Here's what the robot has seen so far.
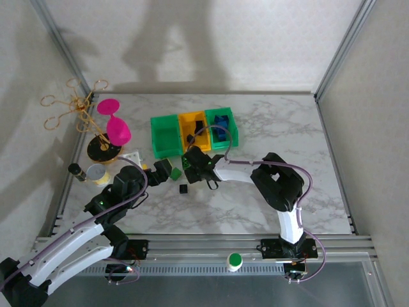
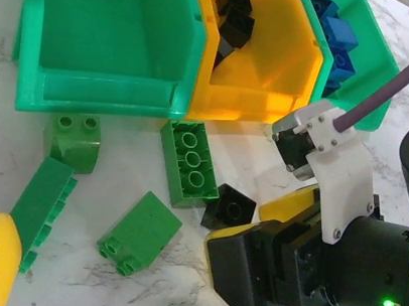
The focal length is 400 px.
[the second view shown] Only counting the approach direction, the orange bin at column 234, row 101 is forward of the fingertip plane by 21.9 cm.
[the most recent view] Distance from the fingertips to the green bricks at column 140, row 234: 16.2 cm.
